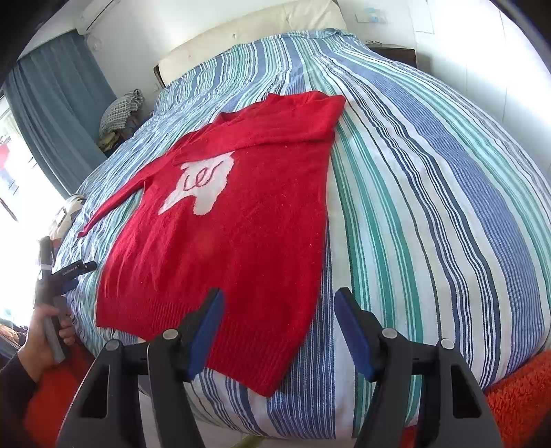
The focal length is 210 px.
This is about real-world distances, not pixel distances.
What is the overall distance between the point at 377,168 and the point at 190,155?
0.323 metres

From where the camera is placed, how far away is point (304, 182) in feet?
0.707

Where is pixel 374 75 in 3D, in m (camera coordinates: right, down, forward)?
(0.230, -0.389, 0.366)

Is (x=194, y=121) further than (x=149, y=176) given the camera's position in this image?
Yes

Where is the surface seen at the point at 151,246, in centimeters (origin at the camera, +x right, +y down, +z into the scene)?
(-16.1, 1.3, 23.4)

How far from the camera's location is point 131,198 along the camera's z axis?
381 mm

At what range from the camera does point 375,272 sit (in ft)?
0.481

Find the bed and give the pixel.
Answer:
(430,207)

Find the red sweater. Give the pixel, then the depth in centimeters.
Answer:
(241,224), 20.6 centimeters

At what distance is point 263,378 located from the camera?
0.129 meters

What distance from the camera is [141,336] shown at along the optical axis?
17.3 cm

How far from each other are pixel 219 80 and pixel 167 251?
1.295 meters

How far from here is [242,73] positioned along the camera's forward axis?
94.8cm

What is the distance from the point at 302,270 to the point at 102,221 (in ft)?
1.656

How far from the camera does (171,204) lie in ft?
0.909

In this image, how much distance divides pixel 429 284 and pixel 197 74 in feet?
5.684

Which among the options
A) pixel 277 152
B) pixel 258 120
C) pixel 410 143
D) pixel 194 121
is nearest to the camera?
pixel 410 143

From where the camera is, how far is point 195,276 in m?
0.187

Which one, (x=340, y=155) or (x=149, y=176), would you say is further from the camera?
(x=149, y=176)
